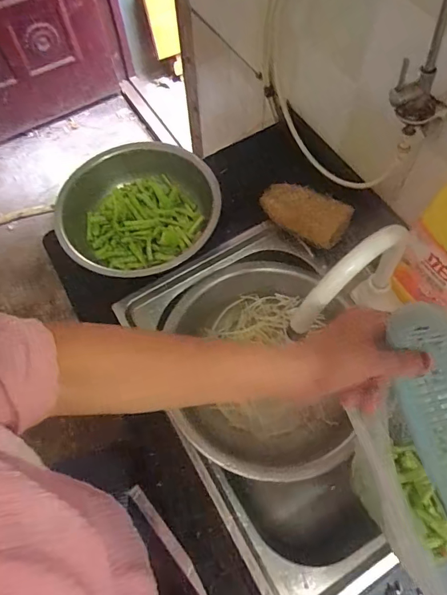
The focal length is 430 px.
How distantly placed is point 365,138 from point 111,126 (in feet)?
3.681

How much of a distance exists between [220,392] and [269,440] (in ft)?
1.107

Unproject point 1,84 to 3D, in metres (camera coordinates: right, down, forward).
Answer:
(-0.788, -0.758, 1.501)

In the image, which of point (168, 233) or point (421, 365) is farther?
point (168, 233)

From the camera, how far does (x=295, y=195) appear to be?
0.718 m

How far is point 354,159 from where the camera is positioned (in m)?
1.105

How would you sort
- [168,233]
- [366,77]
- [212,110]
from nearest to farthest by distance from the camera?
[168,233]
[366,77]
[212,110]

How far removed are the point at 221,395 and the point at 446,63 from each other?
0.493 m

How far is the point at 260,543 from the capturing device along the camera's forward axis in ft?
1.917

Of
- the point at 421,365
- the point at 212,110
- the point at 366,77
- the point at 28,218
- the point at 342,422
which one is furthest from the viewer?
the point at 28,218

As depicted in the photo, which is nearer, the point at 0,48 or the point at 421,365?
the point at 421,365

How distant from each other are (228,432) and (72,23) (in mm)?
1349

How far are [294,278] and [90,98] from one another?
147.6cm

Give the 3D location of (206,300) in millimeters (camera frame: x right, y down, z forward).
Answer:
(-30, 6, 754)

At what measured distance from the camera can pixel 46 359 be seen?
35.5 cm

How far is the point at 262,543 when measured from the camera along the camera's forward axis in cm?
58.6

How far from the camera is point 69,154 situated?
1.629m

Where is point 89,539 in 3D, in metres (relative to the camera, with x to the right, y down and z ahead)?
(-0.114, 0.206, 0.377)

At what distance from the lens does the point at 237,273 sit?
0.728 m

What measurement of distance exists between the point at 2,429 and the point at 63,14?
1388 millimetres

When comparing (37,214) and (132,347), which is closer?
(132,347)

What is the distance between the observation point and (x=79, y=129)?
1.767m

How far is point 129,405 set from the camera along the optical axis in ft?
1.274
